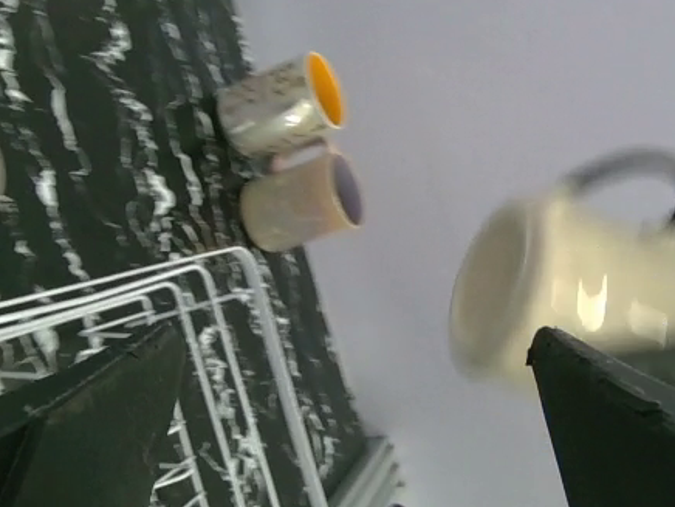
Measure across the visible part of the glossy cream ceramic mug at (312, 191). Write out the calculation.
Actual size: about 13.5 cm
Opposite edges: (242, 215), (356, 177)
Size in the image = sqrt((356 - 242)^2 + (215 - 177)^2) = 120 px
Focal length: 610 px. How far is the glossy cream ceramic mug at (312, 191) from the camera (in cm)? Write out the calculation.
Distance from the camera = focal length * actual size / size in the image = 610 * 13.5 / 120 = 68.6 cm
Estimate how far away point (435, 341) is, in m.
0.849
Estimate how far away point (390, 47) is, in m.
0.801
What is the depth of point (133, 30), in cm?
57.0
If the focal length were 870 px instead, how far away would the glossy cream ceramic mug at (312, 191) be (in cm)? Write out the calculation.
Distance from the camera = focal length * actual size / size in the image = 870 * 13.5 / 120 = 97.9 cm
